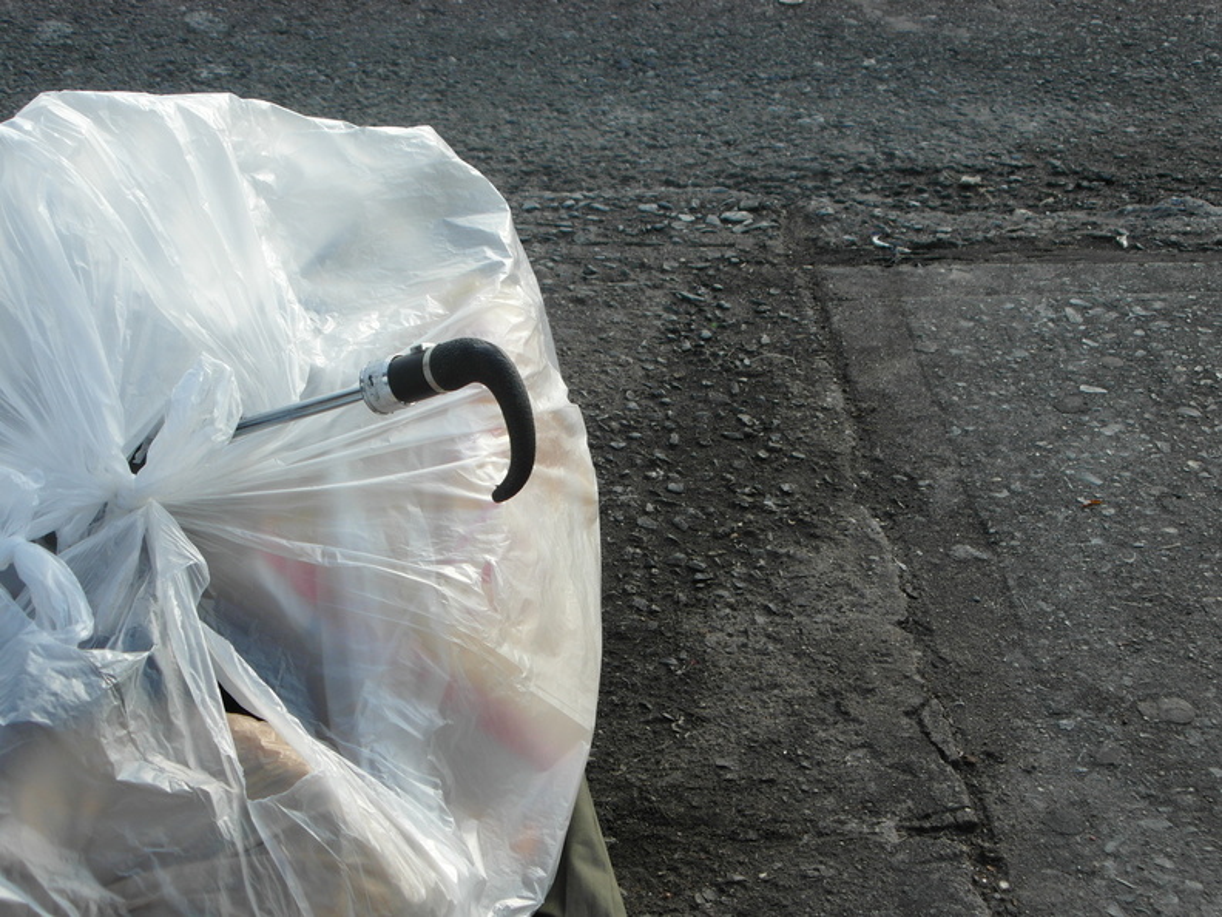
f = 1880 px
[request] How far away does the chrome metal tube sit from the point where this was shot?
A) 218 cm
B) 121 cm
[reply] B
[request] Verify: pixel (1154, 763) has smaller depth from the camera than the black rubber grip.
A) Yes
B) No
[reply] B
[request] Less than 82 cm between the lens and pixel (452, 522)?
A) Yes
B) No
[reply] B
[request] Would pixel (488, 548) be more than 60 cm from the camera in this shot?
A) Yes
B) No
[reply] A
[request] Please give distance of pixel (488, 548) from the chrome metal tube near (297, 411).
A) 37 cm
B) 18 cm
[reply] B
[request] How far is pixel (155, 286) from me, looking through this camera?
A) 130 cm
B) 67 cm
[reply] A
